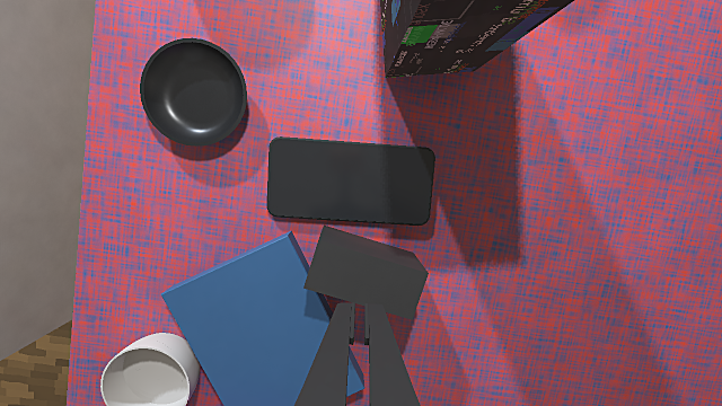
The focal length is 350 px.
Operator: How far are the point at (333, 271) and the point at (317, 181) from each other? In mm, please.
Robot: 84 millimetres
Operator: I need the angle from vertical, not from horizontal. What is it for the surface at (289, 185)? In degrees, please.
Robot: 90°
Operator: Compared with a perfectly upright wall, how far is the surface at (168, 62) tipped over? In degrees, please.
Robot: 46°
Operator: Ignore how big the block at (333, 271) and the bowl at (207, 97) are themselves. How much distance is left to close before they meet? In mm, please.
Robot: 109 millimetres
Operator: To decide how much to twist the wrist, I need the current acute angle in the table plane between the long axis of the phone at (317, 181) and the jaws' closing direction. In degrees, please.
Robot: 3°
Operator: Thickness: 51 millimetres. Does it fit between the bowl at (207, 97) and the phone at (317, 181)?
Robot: no
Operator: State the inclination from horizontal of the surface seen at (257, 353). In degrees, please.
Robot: 0°
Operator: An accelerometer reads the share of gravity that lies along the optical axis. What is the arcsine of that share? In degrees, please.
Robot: 83°
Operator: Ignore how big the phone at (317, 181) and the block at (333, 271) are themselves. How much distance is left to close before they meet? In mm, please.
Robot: 6 millimetres
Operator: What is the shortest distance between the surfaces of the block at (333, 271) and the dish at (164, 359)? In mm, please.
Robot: 132 millimetres
